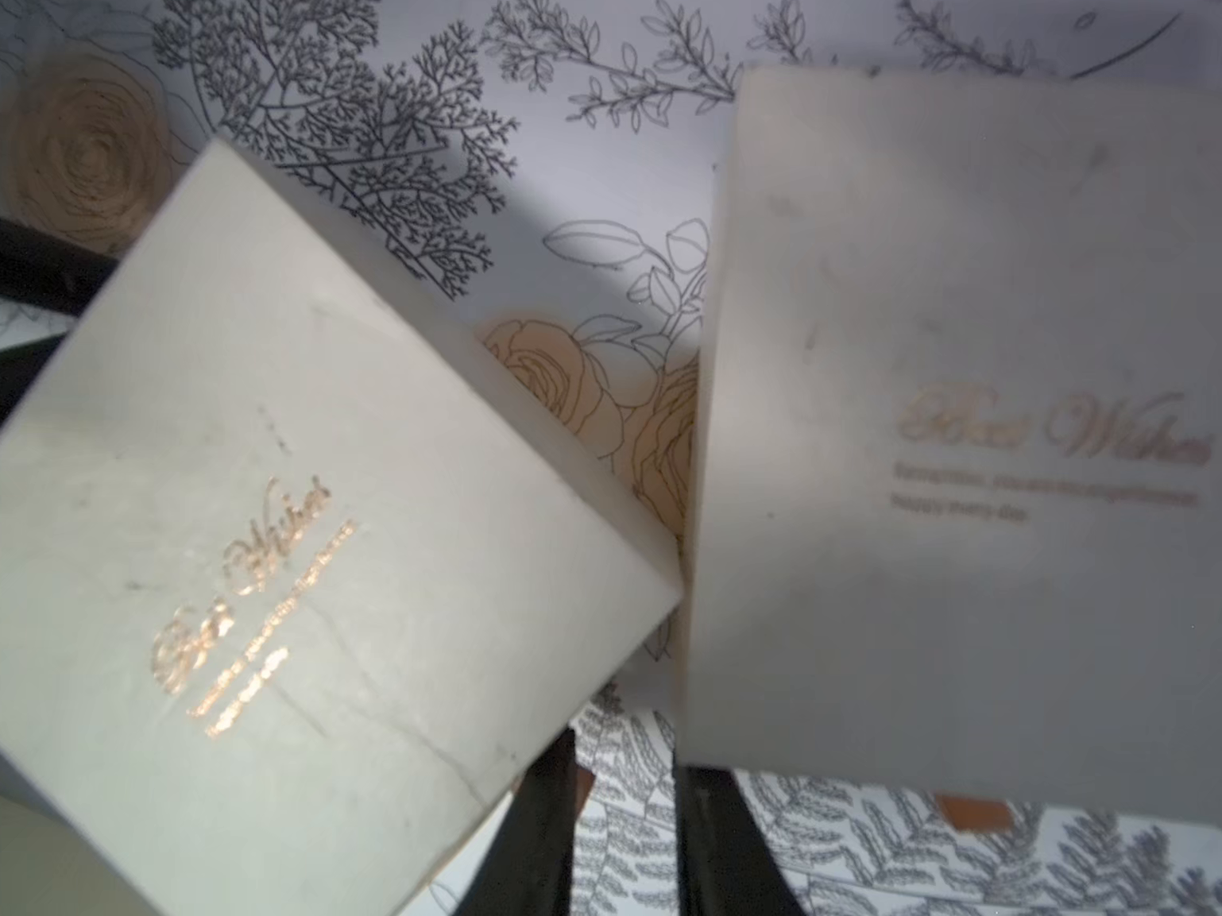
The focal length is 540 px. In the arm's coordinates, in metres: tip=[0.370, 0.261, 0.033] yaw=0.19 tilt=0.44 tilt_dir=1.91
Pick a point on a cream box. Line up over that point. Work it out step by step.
Cream box: at (280, 583)
Going straight down, the gripper lands at: (628, 698)
Error right in the picture ≈ -0.050 m
Error up in the picture ≈ 0.031 m
Picture right, in the arm's axes = (cos(yaw), sin(yaw)) = (cos(0.19), sin(0.19)) = (0.982, 0.189)
Picture up, in the arm's axes = (-sin(yaw), cos(yaw)) = (-0.189, 0.982)
Move = error right · picture right + error up · picture up = -0.050 · (0.982, 0.189) + 0.031 · (-0.189, 0.982) = (-0.055, 0.021) m
Goal = tip + move = (0.370, 0.261) + (-0.055, 0.021) = (0.315, 0.282) m
Distance to move = √((-0.055)² + 0.021²) = 0.059 m
Lined up already (within 0.02 m)? 0.059 ≥ 0.02, so no
